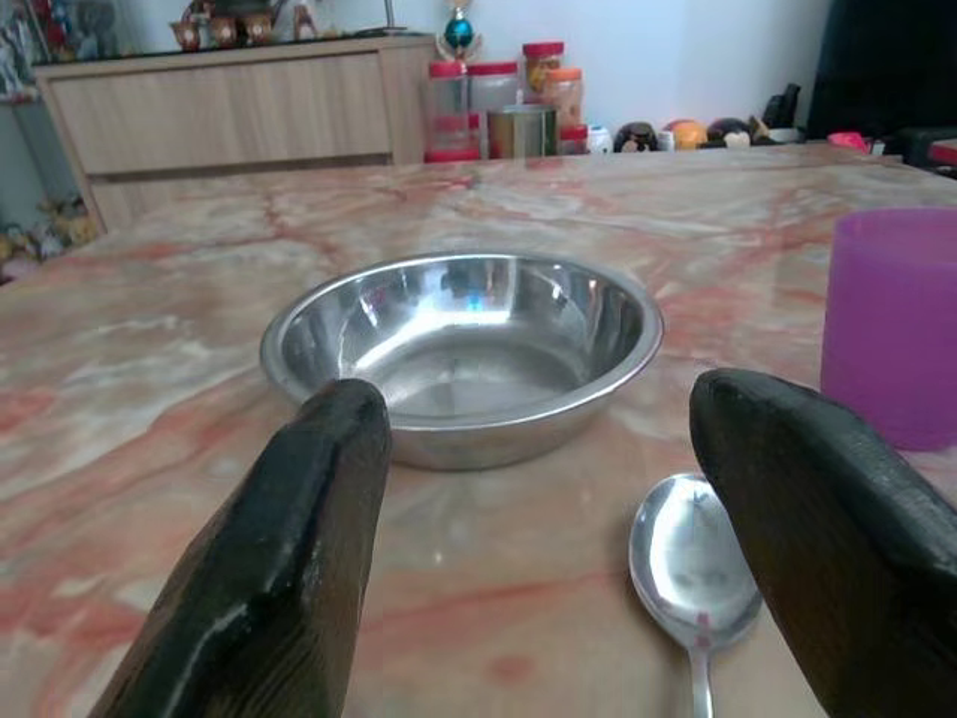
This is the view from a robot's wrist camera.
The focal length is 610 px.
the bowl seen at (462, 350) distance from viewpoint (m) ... 0.313
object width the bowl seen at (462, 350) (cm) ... 15.6
